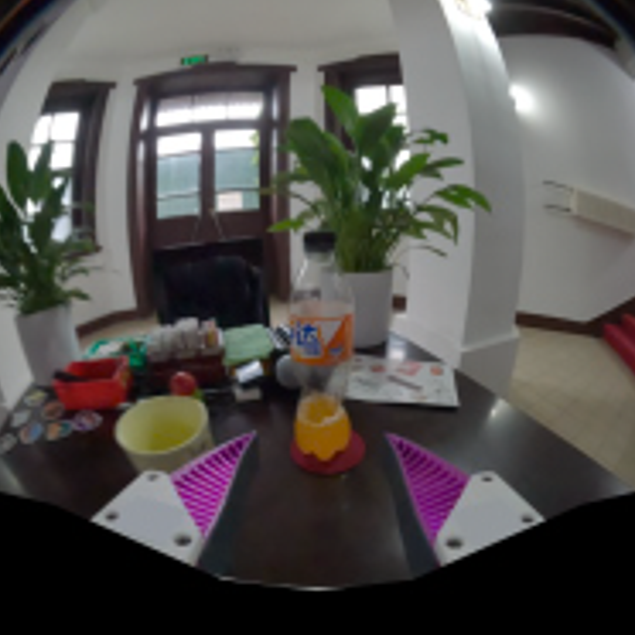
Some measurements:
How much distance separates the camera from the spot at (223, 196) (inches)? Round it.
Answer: 132 inches
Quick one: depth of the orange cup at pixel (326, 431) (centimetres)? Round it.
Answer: 31 centimetres
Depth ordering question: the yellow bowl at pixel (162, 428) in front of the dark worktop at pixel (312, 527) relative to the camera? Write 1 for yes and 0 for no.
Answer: 0
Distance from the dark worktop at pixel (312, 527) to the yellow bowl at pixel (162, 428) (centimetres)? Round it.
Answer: 18 centimetres
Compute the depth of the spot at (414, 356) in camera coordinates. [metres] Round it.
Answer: 0.57 metres
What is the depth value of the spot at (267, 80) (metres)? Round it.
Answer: 2.81 metres
